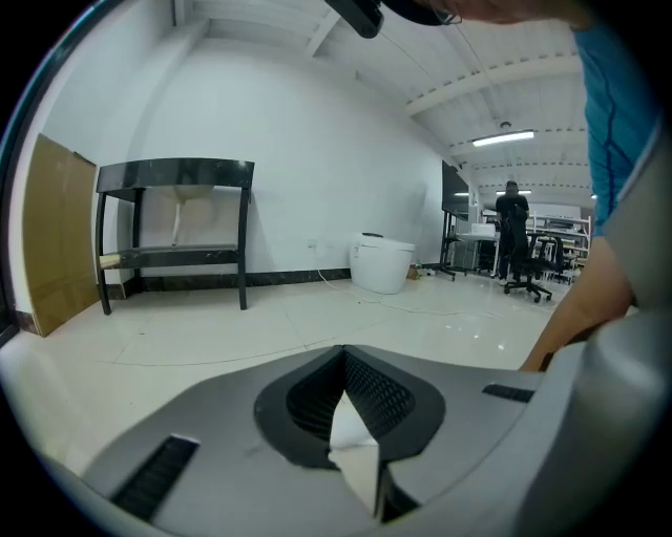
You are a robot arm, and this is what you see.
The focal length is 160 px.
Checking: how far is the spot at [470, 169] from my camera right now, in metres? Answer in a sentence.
I'd estimate 3.30 metres.
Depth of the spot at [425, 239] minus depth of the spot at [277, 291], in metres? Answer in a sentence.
That's about 1.37 metres.
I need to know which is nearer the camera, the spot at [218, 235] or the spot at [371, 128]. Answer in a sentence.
The spot at [218, 235] is nearer.
